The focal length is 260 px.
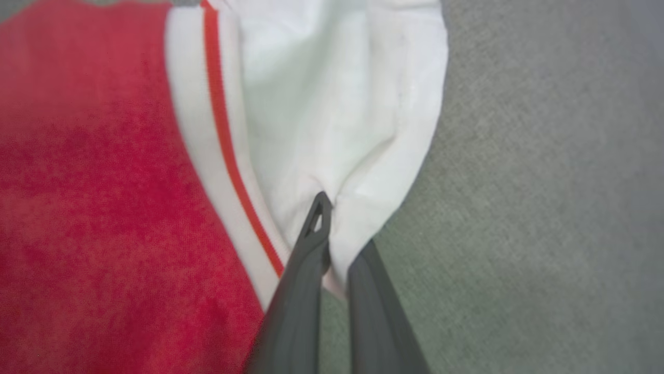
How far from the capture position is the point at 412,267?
4.19 inches

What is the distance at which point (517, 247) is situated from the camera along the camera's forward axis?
11.0 cm

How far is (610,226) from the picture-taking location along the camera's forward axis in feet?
0.380

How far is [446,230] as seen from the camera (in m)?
0.108

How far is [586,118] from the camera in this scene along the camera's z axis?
0.380 ft

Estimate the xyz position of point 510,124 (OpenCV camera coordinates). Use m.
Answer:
(0.080, -0.027, 0.111)

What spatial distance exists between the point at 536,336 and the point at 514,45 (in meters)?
0.134

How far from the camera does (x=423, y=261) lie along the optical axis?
0.350ft

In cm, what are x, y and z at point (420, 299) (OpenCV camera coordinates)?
(3.8, 4.9, 10.7)

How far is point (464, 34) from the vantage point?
0.109 meters

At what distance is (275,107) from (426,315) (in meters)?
0.107

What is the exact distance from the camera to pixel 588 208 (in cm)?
11.5

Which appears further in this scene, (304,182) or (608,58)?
(608,58)

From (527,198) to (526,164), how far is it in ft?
0.050

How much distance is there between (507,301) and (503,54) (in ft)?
0.365

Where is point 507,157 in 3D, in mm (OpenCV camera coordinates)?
(79, -12, 110)

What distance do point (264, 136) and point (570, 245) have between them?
14.7 cm

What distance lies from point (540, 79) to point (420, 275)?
0.106 meters

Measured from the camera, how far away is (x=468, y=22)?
110 millimetres
